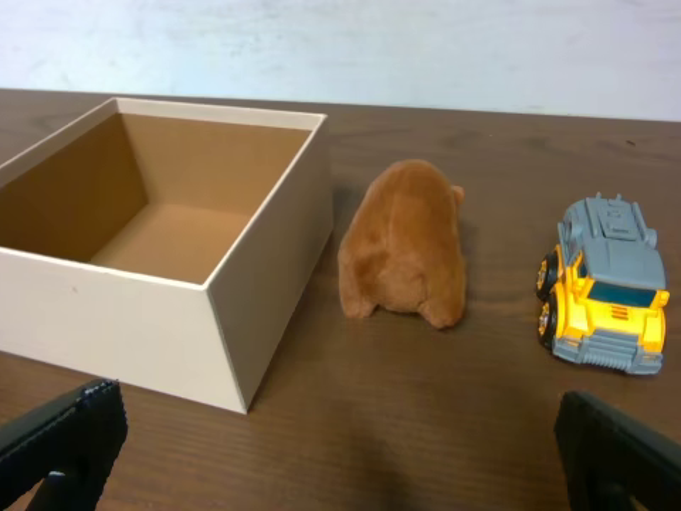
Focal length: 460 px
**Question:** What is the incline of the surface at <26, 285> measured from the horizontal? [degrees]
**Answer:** around 89 deg

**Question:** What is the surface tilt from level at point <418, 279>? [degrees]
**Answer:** around 86 deg

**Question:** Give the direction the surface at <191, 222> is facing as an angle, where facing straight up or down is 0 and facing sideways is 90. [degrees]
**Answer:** around 0 deg

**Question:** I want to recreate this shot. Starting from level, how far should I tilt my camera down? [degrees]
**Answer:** around 40 deg

